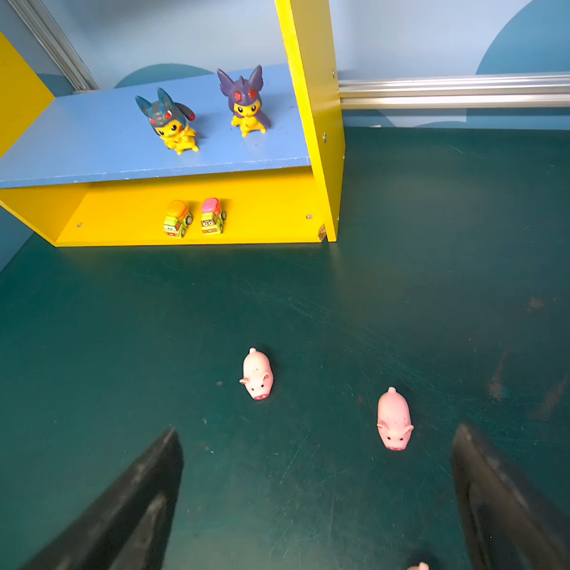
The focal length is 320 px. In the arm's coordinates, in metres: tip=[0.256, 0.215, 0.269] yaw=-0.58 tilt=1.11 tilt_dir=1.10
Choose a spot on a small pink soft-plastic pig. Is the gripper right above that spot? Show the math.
Small pink soft-plastic pig: at (396, 428)
Spot straight below the gripper: (363, 498)
Gap right in the image: about 0.036 m
Gap up in the image: about 0.050 m
Image right, in the arm's axes = (cos(yaw), sin(yaw)) = (cos(-0.58), sin(-0.58)) = (0.836, -0.548)
Image up, in the arm's axes = (-sin(yaw), cos(yaw)) = (0.548, 0.836)
Move = gap right * image right + gap up * image up = 0.036 * (0.836, -0.548) + 0.050 * (0.548, 0.836) = (0.057, 0.022) m
New position = tip + move = (0.256, 0.215) + (0.057, 0.022) = (0.313, 0.237) m
Length of the move = sqrt(0.057^2 + 0.022^2) = 0.061 m
Lined up (within 0.02 m)? 0.061 >= 0.02, so no
